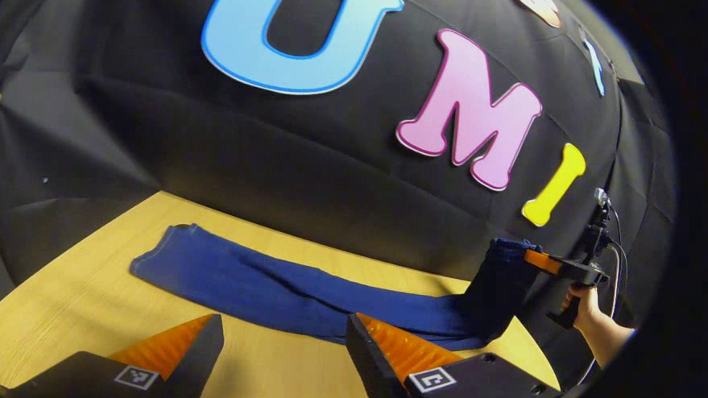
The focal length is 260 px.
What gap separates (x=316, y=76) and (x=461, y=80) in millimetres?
278

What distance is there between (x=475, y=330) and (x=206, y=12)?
0.970 meters

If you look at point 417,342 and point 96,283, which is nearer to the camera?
point 417,342

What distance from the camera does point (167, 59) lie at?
1.030 feet

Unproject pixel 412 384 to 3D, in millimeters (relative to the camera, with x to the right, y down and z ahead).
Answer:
(27, 75, 70)

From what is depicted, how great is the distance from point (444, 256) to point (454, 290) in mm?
138

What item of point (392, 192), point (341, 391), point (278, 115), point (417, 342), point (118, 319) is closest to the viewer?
point (417, 342)

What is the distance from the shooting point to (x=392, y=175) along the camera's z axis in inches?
20.98

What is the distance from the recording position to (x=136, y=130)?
38.8cm

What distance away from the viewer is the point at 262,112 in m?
0.418

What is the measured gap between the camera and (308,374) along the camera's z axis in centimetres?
29.7

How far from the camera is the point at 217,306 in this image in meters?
0.334

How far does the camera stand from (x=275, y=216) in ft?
1.940

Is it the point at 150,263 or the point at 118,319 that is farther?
the point at 150,263

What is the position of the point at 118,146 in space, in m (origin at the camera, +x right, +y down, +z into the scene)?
(-0.516, -0.143, 0.394)

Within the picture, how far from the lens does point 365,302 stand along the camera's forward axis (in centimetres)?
50.3

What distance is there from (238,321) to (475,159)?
0.579 meters
